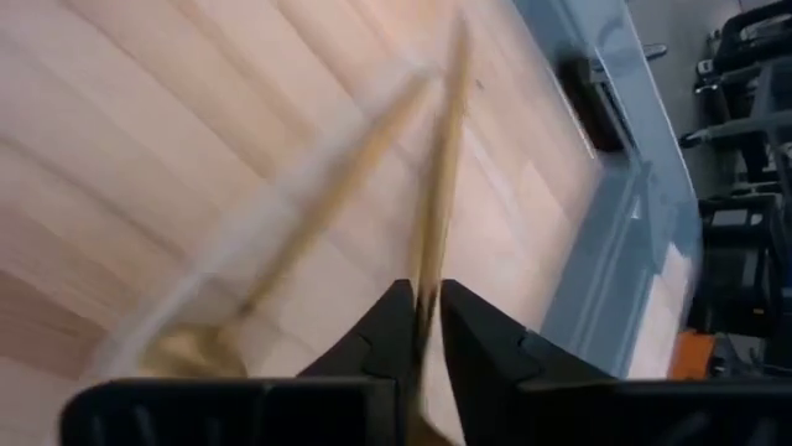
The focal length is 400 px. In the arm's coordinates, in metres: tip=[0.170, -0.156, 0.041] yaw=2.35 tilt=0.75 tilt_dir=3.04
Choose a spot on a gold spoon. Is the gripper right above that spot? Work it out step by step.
Gold spoon: pixel (191, 352)
Going straight down, the gripper lands at: (332, 282)
Error right in the image ≈ -0.049 m
Error up in the image ≈ -0.020 m
Image right, in the arm's axes = (cos(yaw), sin(yaw)) = (cos(2.35), sin(2.35)) = (-0.703, 0.711)
Image up, in the arm's axes = (-sin(yaw), cos(yaw)) = (-0.711, -0.703)
Move = error right · image right + error up · image up = -0.049 · (-0.703, 0.711) + (-0.020) · (-0.711, -0.703) = (0.049, -0.021) m
Target = tip + move = (0.170, -0.156) + (0.049, -0.021) = (0.219, -0.177) m
Length of the move = √(0.049² + (-0.021)²) = 0.053 m
Lined up (within 0.02 m)? 0.053 ≥ 0.02, so no
